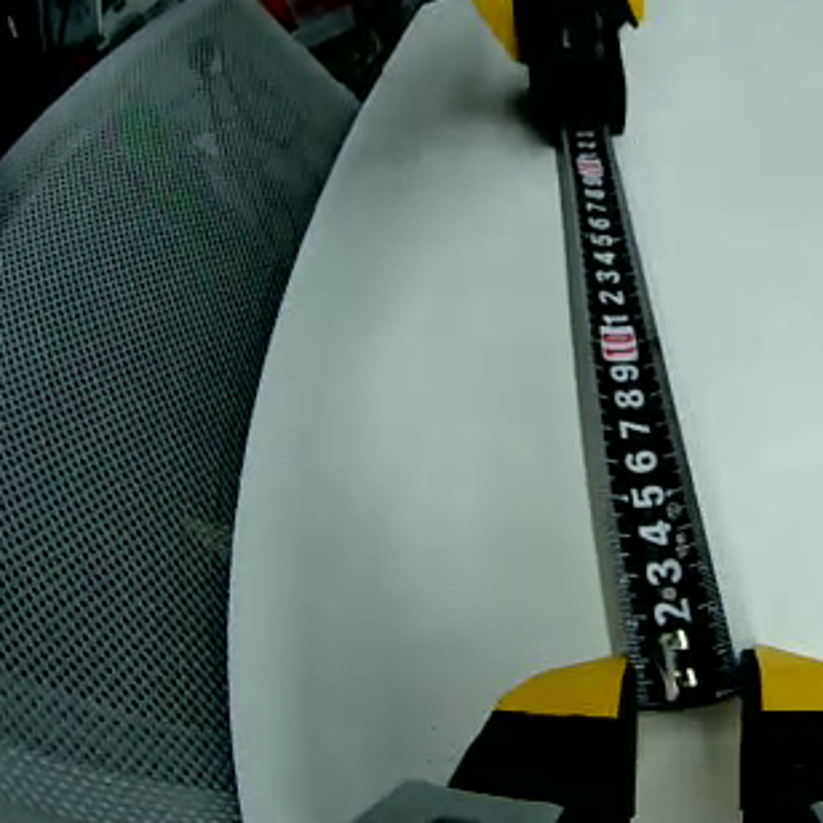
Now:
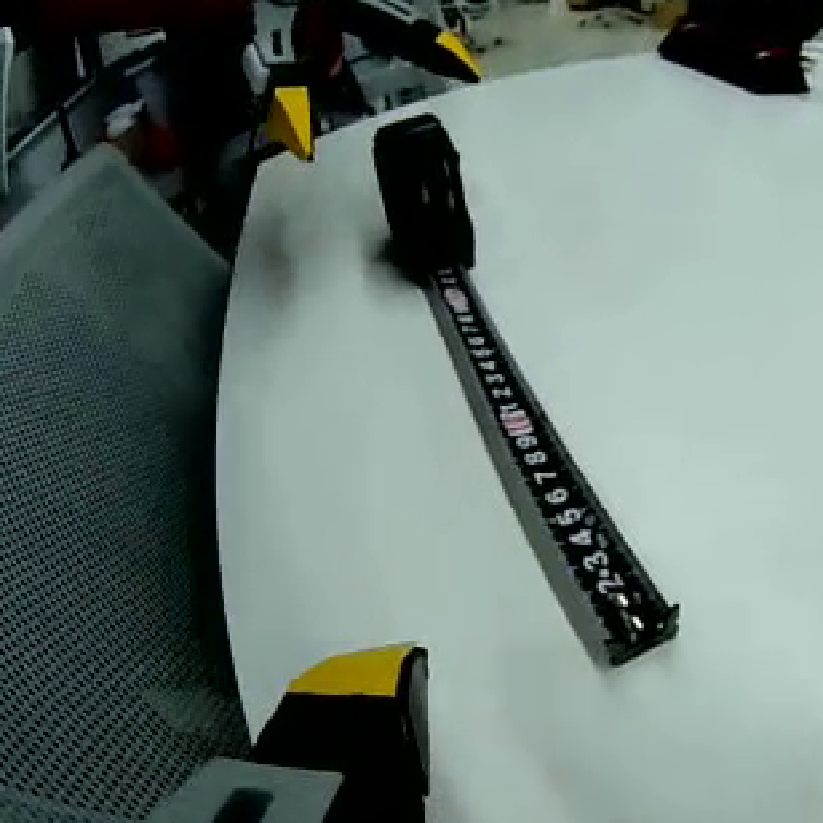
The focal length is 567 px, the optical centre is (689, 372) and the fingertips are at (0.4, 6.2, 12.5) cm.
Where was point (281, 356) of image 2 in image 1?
[381, 210]
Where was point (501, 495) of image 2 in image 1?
[575, 431]
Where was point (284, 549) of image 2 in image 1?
[316, 443]
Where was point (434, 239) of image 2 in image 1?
[574, 93]
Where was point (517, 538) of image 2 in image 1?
[577, 498]
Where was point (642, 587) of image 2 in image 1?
[712, 631]
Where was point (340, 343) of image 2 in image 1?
[457, 199]
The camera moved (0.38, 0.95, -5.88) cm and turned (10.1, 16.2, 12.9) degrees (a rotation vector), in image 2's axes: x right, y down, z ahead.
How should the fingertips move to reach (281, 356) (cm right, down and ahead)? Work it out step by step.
In image 1: (381, 210)
Lens distortion: too large to triangulate
Depth by eye ≈ 23.9 cm
Right of the camera ≈ -21.1 cm
Down from the camera ≈ -0.8 cm
From the fingertips = (right, down, depth) - fingertips = (-21.1, -0.8, 23.9) - (0.4, 6.2, 12.5) = (-21.5, -7.0, 11.4) cm
Is that point where the fingertips would close? no
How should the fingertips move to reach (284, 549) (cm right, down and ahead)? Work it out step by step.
In image 1: (316, 443)
Lens distortion: too large to triangulate
Depth by eye ≈ 16.9 cm
Right of the camera ≈ -15.5 cm
Down from the camera ≈ 6.8 cm
From the fingertips = (right, down, depth) - fingertips = (-15.5, 6.8, 16.9) - (0.4, 6.2, 12.5) = (-15.9, 0.6, 4.4) cm
Is that point where the fingertips would close? no
